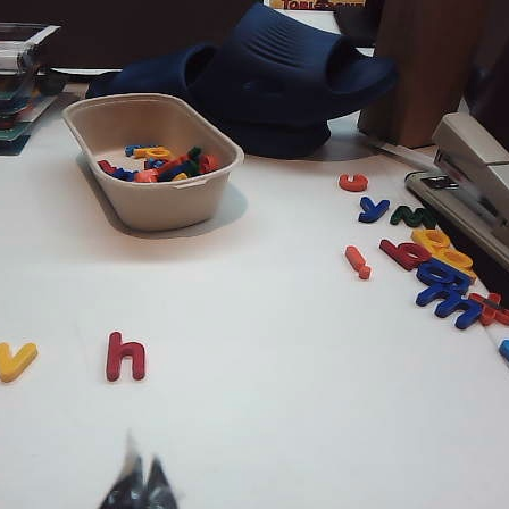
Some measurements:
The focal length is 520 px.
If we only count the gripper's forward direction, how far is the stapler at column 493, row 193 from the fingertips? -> 27.7 cm.
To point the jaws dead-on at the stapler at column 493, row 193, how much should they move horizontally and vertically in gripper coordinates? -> 21.2 cm right, then 6.1 cm down.
